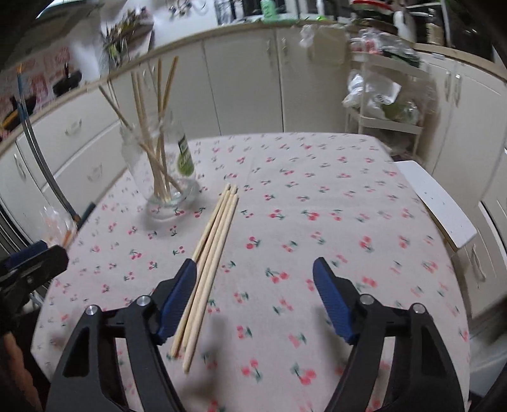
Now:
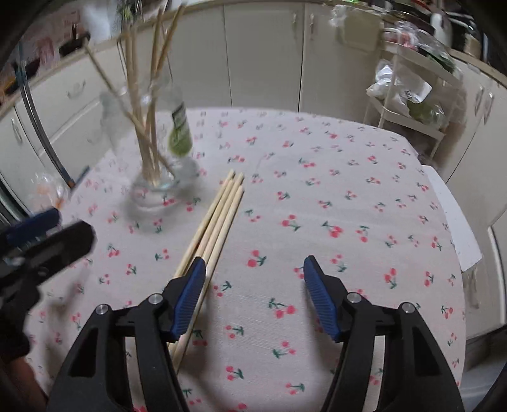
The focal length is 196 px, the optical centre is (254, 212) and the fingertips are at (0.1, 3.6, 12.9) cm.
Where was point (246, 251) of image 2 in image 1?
[245, 242]
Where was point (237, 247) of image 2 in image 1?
[237, 238]
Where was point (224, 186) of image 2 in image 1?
[223, 196]
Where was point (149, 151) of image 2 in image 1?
[160, 174]
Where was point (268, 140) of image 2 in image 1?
[254, 158]
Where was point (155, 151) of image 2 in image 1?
[165, 173]
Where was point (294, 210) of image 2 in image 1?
[280, 206]
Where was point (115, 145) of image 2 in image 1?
[133, 170]
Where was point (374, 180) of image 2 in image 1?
[345, 176]
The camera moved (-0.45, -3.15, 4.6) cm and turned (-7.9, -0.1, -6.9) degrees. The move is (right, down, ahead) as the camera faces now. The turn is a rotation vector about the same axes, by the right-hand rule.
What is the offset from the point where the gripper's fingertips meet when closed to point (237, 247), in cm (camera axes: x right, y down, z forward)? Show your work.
Match in image 1: (237, 238)
Lens distortion: small
With the camera's turn undone = (237, 238) rotated by (7.9, 0.1, 6.9) degrees = (236, 209)
Shift in y = 209 - 247 = -38 px
Pixels from centre = 209 - 212 = -3 px
Depth = (focal length * move down - pixels from centre * move ahead) / shift = (196 * (-3.15) - (-3) * 4.6) / (-38) = (-617.4 - (-13.8)) / (-38) = -603.6 / (-38) = 15.9 cm
Right of the camera = (x - centre x) * depth / focal length = (237 - 254) * 15.9 / 196 = -1.4 cm
Down from the camera = (y - centre y) * depth / focal length = (247 - 212) * 15.9 / 196 = 2.8 cm
Offset = (right, down, depth) - fingertips = (-1.4, 2.8, 15.9) - (0.1, 3.6, 12.9) = (-1.5, -0.8, 3.0) cm
Between the fingers? no
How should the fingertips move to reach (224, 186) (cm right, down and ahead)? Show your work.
Match in image 1: (223, 196)
Lens distortion: small
With the camera's turn undone = (223, 196) rotated by (7.9, 0.1, 6.9) degrees = (227, 165)
Shift in y = 165 - 186 = -21 px
Pixels from centre = 165 - 212 = -47 px
Depth = (focal length * move down - pixels from centre * move ahead) / shift = (196 * (-3.15) - (-47) * 4.6) / (-21) = (-617.4 - (-216.2)) / (-21) = -401.2 / (-21) = 19.1 cm
Right of the camera = (x - centre x) * depth / focal length = (224 - 254) * 19.1 / 196 = -2.9 cm
Down from the camera = (y - centre y) * depth / focal length = (186 - 212) * 19.1 / 196 = -2.5 cm
Offset = (right, down, depth) - fingertips = (-2.9, -2.5, 19.1) - (0.1, 3.6, 12.9) = (-3.0, -6.1, 6.2) cm
Between the fingers? no
